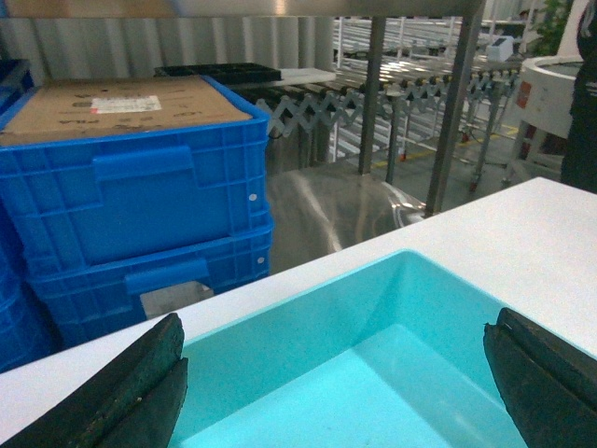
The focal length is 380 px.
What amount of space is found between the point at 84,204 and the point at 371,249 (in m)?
0.40

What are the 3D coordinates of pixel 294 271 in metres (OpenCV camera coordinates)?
(-0.019, 0.053, 0.549)

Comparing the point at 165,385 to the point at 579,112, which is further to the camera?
the point at 579,112

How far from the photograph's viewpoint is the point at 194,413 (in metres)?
0.32

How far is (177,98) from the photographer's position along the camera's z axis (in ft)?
2.06

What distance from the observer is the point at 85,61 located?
161.1 centimetres

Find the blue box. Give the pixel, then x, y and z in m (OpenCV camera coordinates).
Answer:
[373, 354], at (0.071, 0.128, 0.406)

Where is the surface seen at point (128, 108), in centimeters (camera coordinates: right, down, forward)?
(-27.0, -19.1, 56.7)

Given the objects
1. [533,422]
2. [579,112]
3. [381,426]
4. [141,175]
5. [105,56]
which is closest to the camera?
[533,422]

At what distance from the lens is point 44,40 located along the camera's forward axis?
1.51m

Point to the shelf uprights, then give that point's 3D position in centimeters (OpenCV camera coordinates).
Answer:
(457,104), at (43.0, -37.6, 107.7)

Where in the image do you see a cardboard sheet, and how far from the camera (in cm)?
[121, 104], 58.8 cm

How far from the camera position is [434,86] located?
1892mm

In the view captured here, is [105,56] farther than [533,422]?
Yes

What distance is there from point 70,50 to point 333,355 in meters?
1.78

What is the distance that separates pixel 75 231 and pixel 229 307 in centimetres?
20.1

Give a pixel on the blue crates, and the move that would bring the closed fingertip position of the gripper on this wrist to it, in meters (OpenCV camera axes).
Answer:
[141, 196], offset (-0.208, -0.069, 0.354)

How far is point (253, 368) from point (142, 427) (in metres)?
0.27

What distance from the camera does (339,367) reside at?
15.39 inches

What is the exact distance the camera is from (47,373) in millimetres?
391

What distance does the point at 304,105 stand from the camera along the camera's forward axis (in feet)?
5.02
